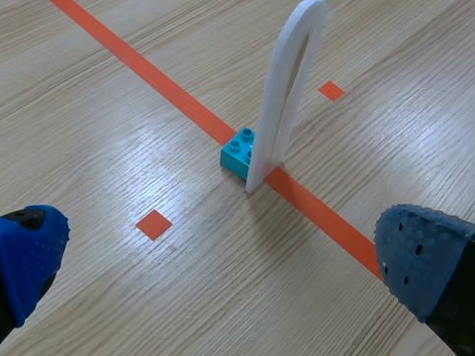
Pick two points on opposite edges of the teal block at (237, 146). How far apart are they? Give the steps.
Physical span ≈ 3.5 cm
Endpoints: (232, 173), (240, 130)
Span in the image = √((240 − 232)² + (173 − 130)²) = 44 px
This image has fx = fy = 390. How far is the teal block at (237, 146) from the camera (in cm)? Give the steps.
Depth = focal length × physical span / span in the image = 390 × 3.5 / 44 = 31.0 cm
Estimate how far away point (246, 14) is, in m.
0.422
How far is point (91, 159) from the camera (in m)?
0.321
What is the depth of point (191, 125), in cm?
34.1
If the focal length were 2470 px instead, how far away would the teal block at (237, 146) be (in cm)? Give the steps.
Depth = focal length × physical span / span in the image = 2470 × 3.5 / 44 = 196.5 cm
